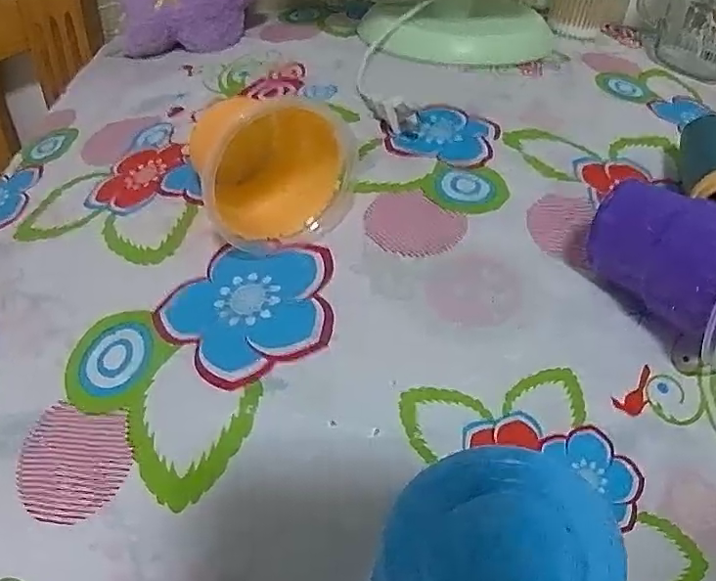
1. The point at (451, 126) — depth? Report lengths in cm.
38.2
2. The point at (481, 225) — depth? Report lengths in cm.
30.9
3. The point at (109, 544) — depth? Report lengths in cm.
19.5
4. The point at (152, 396) — depth? Report lengths in cm.
24.2
5. The point at (160, 20) — depth? Report lengths in cm.
48.7
6. The point at (637, 524) — depth? Report lengths in cm.
18.8
